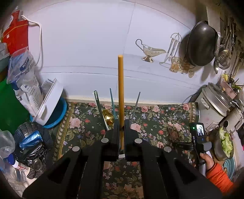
Which has the lower depth value, the tilted white tub located at (48, 104) or point (113, 42)?
Answer: The tilted white tub located at (48, 104)
Which is farther from the spot the photo was taken from, the tan wooden stick located at (120, 85) or point (58, 155)?
Answer: Point (58, 155)
Is point (73, 160) less than 5in from the camera? Return a boolean.
Answer: True
So how far away from us is the gold spoon located at (107, 117) in this picture, in inches?
Answer: Approx. 10.4in
Out of point (171, 127) and point (124, 172), which is closer in?
Answer: Point (124, 172)
